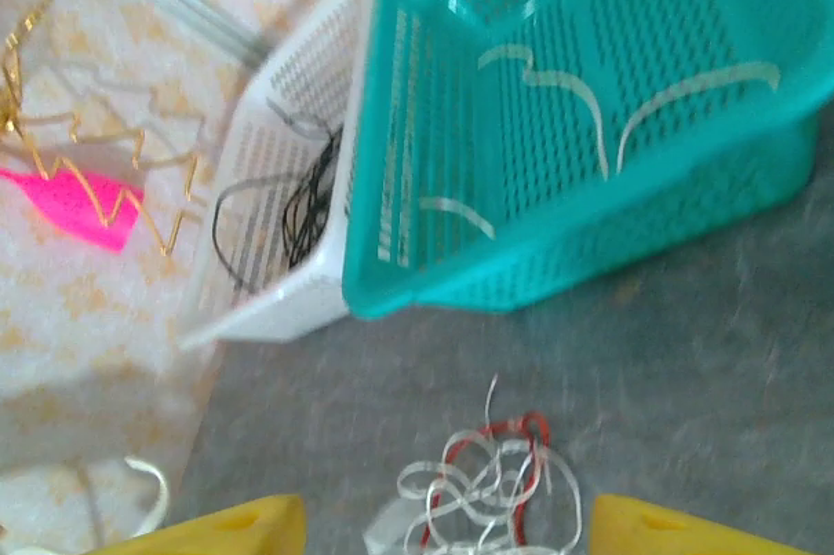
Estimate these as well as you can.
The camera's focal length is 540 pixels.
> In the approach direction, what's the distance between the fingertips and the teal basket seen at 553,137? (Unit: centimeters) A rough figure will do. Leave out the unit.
34
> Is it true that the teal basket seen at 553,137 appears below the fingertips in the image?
no
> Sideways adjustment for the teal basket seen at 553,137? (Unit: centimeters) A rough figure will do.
8 to the right
